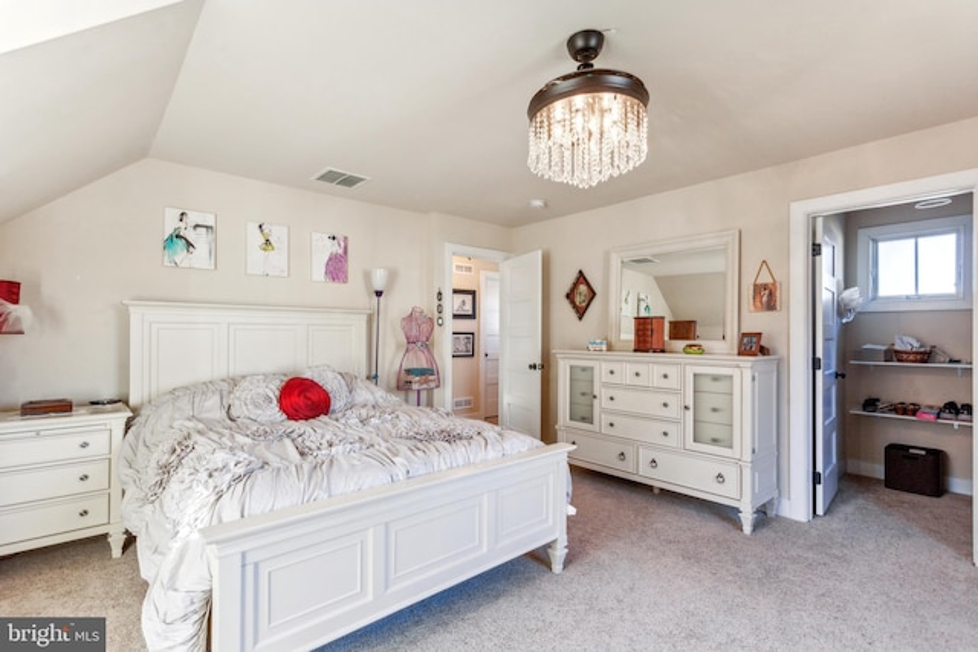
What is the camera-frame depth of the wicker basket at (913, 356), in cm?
385.4
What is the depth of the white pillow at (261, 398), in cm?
283.4
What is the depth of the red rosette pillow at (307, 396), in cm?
288.1
